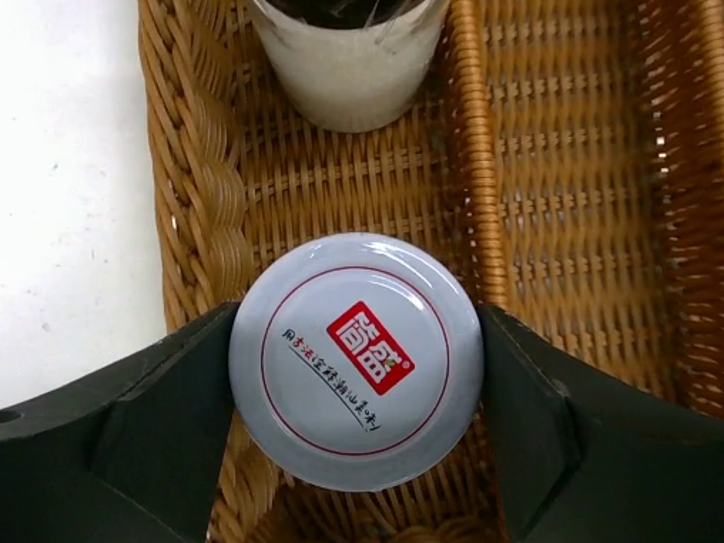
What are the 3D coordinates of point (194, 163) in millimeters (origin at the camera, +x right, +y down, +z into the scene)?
(-54, -35, 178)

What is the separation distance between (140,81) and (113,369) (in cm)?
18.0

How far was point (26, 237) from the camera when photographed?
0.238 m

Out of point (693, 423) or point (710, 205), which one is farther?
point (710, 205)

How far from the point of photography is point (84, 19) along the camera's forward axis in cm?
24.0

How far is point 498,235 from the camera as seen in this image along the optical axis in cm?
17.8

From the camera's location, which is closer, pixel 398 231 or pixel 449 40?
pixel 449 40

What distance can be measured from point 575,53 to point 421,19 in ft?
0.369

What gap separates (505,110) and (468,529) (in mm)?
169

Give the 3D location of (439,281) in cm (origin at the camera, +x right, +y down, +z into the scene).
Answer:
(1.8, 0.2, 12.6)

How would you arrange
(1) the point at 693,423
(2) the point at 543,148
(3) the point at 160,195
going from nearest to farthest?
(1) the point at 693,423 → (3) the point at 160,195 → (2) the point at 543,148

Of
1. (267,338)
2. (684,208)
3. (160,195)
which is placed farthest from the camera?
(684,208)

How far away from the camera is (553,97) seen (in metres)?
0.230

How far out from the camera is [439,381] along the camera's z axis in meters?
0.127

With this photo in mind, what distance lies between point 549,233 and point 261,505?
0.153m

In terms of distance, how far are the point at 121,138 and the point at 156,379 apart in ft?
0.584

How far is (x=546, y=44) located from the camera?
0.759 feet

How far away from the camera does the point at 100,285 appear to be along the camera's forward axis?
0.238 m

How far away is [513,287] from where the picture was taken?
22.6 cm

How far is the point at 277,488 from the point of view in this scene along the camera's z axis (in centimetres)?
22.1

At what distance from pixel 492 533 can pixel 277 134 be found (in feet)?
0.583

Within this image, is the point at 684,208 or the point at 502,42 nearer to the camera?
the point at 684,208

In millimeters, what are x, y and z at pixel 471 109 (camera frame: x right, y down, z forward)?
(36, -53, 179)
